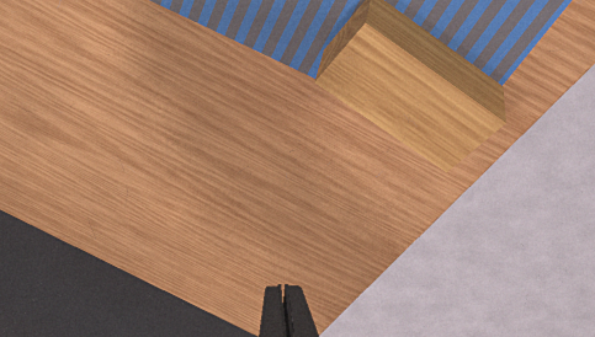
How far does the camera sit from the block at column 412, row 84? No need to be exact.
16 in
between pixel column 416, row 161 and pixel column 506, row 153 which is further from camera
pixel column 506, row 153
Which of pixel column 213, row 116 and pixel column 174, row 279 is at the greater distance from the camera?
pixel column 174, row 279
